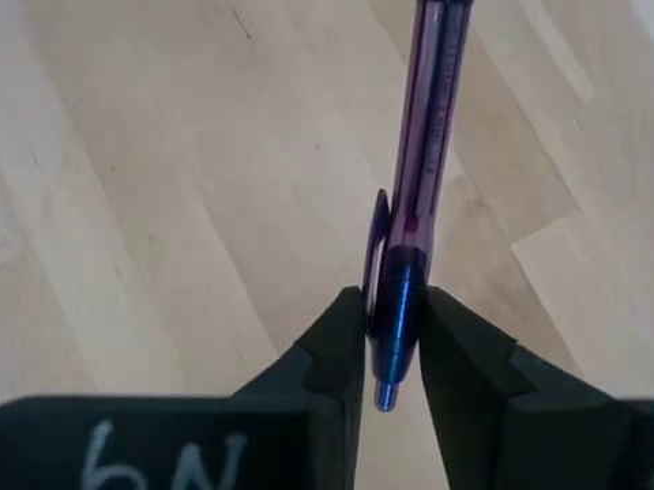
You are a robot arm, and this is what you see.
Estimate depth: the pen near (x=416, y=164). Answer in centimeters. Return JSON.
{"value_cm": 9.3}
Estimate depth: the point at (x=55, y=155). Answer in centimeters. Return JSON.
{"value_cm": 25.8}
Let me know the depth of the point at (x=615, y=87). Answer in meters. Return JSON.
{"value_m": 0.255}
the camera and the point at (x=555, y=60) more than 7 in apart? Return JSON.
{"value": true}
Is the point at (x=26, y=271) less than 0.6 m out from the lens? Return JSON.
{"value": true}
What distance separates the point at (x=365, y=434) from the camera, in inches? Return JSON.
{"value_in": 9.0}
